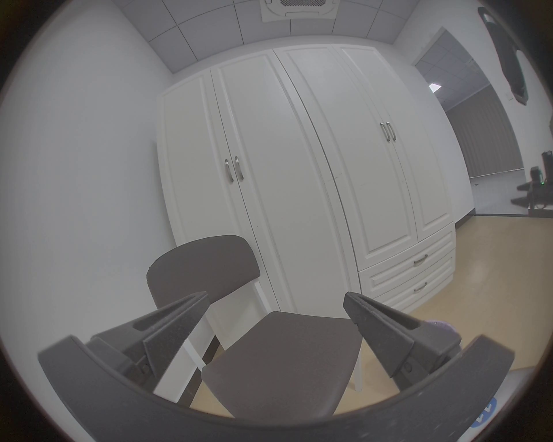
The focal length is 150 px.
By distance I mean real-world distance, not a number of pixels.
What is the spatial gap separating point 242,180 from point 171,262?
418mm

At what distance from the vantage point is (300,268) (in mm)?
631

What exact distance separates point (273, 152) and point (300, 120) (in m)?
0.205

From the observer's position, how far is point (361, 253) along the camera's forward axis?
2.030 ft

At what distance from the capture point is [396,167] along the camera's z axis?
59.5cm

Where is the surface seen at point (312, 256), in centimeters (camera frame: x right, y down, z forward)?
(15.4, 15.1, 62.7)

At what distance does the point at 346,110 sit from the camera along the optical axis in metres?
0.589

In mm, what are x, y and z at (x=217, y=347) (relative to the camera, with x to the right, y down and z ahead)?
(-428, 908, 834)

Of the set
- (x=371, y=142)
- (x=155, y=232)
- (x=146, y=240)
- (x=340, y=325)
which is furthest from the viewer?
(x=155, y=232)

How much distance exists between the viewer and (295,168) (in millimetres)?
612

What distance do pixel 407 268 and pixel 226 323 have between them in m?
0.985

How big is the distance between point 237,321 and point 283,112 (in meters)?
1.032

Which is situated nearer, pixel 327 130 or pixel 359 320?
pixel 359 320

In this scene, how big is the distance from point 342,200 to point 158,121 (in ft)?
3.568

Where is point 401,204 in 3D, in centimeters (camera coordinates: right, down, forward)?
(61.6, -8.4, 60.3)

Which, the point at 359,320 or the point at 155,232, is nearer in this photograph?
the point at 359,320

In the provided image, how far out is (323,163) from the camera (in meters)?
0.607

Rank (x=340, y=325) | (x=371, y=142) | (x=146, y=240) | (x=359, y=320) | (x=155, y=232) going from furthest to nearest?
(x=155, y=232), (x=146, y=240), (x=371, y=142), (x=340, y=325), (x=359, y=320)

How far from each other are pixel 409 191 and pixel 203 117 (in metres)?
1.113

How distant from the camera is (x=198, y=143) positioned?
2.036 ft

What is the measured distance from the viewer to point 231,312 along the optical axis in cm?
64.5

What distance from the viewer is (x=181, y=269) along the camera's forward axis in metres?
0.375
